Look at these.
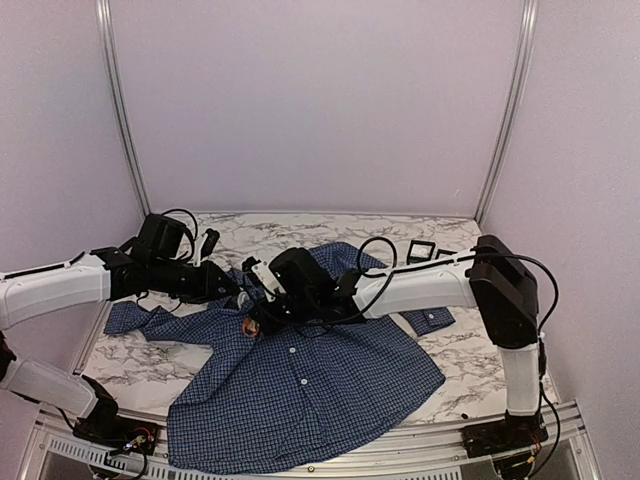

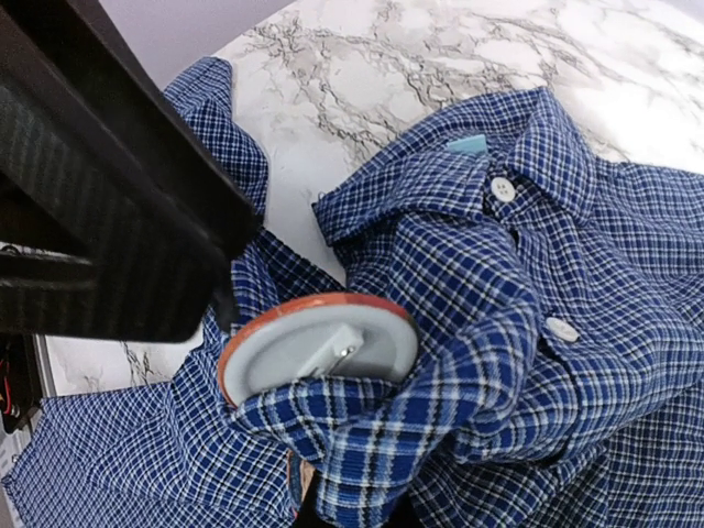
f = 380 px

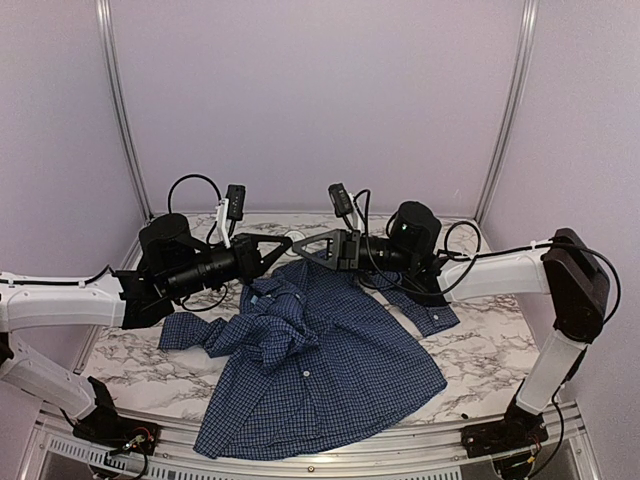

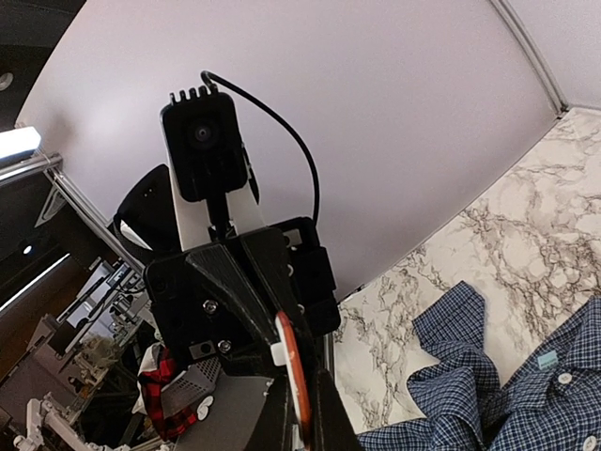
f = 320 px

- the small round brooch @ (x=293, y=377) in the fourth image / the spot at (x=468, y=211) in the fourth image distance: 23 inches
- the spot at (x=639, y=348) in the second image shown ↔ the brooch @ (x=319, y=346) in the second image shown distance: 4 inches
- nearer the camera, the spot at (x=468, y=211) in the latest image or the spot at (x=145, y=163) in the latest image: The spot at (x=468, y=211) in the latest image
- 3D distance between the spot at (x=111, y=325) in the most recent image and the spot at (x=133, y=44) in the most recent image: 149 inches
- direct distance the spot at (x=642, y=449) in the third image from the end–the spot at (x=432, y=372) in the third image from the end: 6 inches
